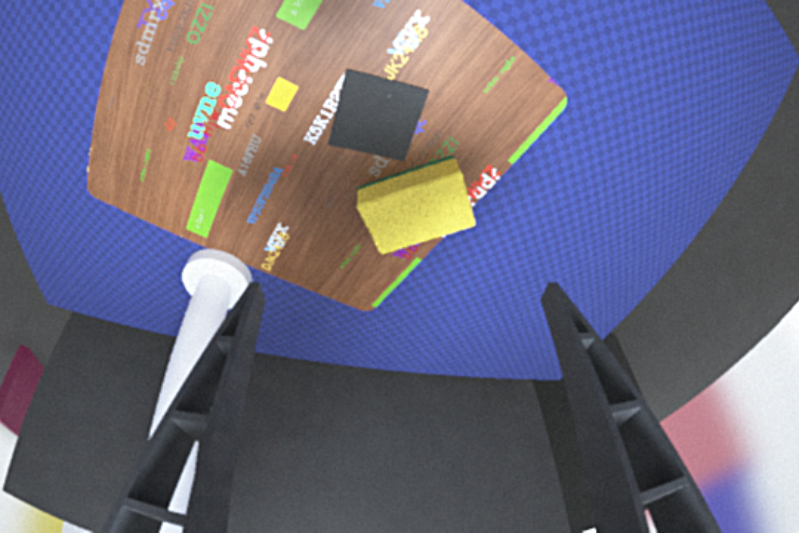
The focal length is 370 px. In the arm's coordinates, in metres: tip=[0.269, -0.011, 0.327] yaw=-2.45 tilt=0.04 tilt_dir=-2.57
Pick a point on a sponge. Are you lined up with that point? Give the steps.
Sponge: at (416, 205)
Going straight down, the gripper lands at: (379, 88)
Error right in the picture ~ 0.033 m
Error up in the picture ~ -0.103 m
Picture right, in the arm's axes = (cos(yaw), sin(yaw)) = (cos(-2.45), sin(-2.45)) = (-0.770, -0.638)
Picture up, in the arm's axes = (-sin(yaw), cos(yaw)) = (0.638, -0.770)
Move = error right * picture right + error up * picture up = 0.033 * (-0.770, -0.638) + (-0.103) * (0.638, -0.770) = (-0.091, 0.058) m
Goal = tip + move = (0.269, -0.011) + (-0.091, 0.058) = (0.178, 0.047) m
Length of the move = sqrt((-0.091)**2 + 0.058**2) = 0.108 m
Lined up (within 0.02 m)? 0.108 >= 0.02, so no
